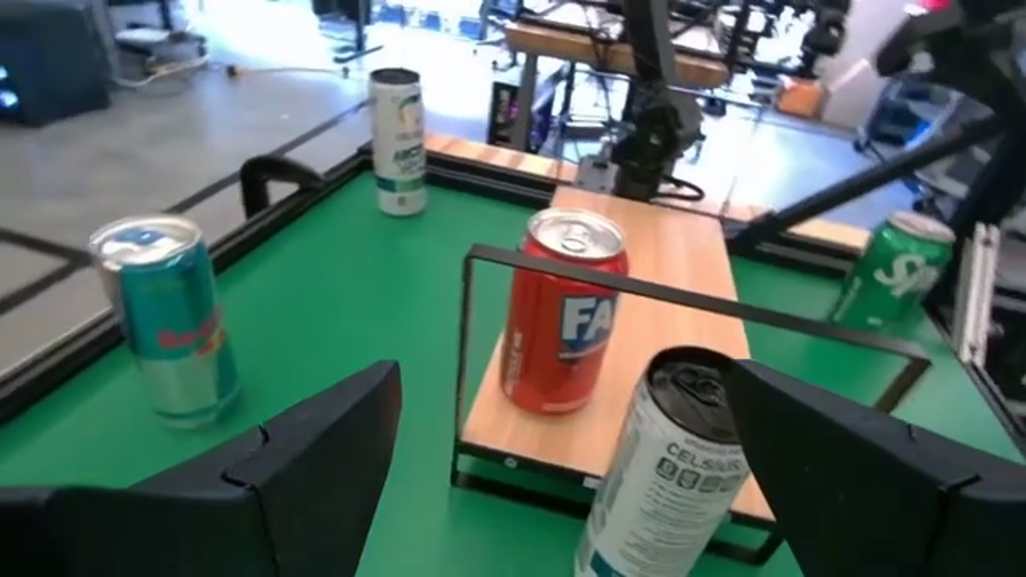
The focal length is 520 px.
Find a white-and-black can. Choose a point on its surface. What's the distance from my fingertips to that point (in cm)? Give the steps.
Where the fingertips would meet: at (565, 384), depth ~ 11.0 cm
White-and-black can: at (674, 467), depth ~ 20.4 cm
Forward = object depth - fingertip depth = 20.4 - 11.0 = 9.4 cm
Right of the fingertips ~ 5.2 cm
Down from the fingertips ~ 5.0 cm
Distance = sqrt(forward**2 + right**2 + down**2) = sqrt(9.4**2 + 5.2**2 + 5.0**2) = 11.8 cm
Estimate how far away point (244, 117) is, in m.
2.793
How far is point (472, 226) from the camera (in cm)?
61.5
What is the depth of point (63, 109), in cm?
245.1
